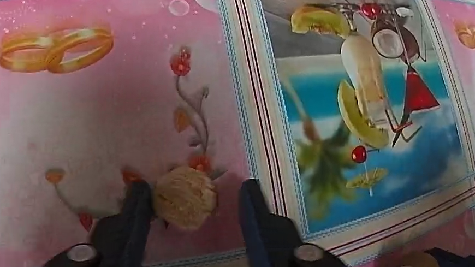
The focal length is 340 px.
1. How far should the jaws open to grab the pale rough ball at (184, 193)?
23 millimeters.
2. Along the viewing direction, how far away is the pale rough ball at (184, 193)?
118 millimeters.
